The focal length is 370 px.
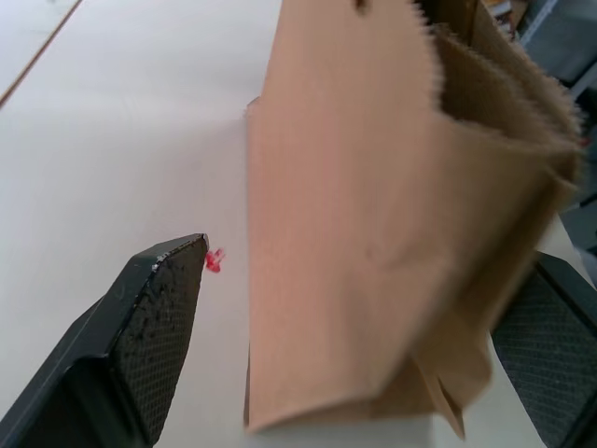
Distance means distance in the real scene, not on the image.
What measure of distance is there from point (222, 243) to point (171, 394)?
116 millimetres

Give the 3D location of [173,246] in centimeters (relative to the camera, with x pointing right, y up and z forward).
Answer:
(-2.8, -0.5, 8.1)

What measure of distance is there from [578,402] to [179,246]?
80 millimetres

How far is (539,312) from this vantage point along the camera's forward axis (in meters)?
0.070

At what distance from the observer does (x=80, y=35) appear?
9.75 inches

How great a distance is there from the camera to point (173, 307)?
0.076 m

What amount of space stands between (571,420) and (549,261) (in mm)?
28

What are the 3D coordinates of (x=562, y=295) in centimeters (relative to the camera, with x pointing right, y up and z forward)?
(4.7, -1.3, 6.6)

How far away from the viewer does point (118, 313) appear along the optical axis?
0.061 meters

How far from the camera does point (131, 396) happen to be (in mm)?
61

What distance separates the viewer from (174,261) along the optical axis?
7.8 cm

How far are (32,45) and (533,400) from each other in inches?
11.96

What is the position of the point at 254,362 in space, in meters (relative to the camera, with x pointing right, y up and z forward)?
(-0.018, -0.055, 0.148)

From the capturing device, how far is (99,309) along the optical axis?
0.205 ft

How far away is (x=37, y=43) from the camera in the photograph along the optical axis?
9.20 inches

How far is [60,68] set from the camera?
0.749 ft
